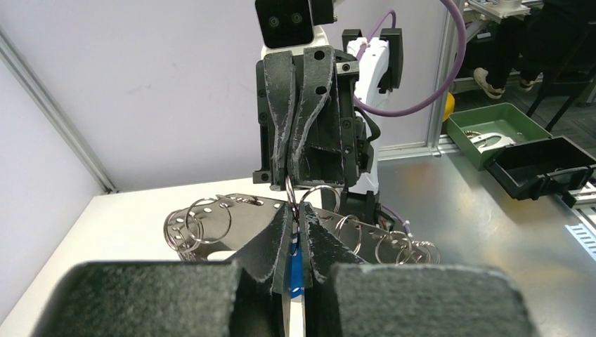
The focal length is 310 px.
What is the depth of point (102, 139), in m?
0.836
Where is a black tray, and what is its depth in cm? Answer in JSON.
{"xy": [547, 156], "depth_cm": 73.4}
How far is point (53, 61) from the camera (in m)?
0.696
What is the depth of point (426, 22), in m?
0.661
